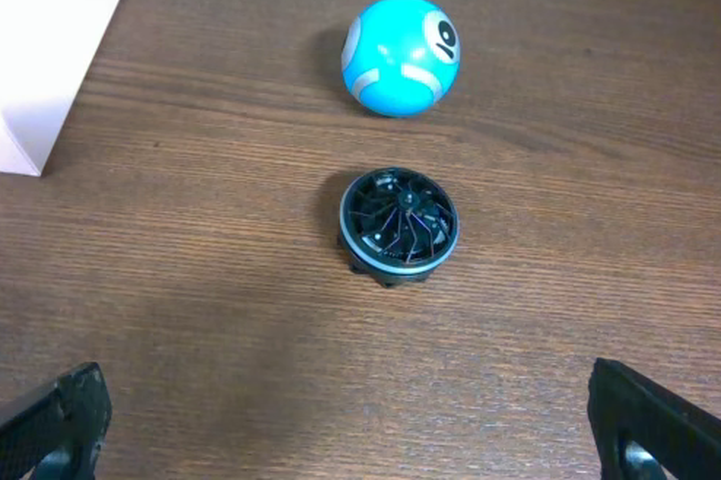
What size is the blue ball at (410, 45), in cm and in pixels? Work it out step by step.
Real size ≈ 5.7 cm
Edge pixels: (357, 99), (443, 13)
Size in the image = √((443 - 357)² + (99 - 13)²) = 122 px
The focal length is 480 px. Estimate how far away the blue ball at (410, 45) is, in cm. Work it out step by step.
Depth = focal length × real size / size in the image = 480 × 5.7 / 122 = 22.4 cm
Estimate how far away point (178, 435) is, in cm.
17.6
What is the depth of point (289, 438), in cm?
17.9
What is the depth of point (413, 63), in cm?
22.4
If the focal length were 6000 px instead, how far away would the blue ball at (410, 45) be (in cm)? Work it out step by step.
Depth = focal length × real size / size in the image = 6000 × 5.7 / 122 = 280.3 cm
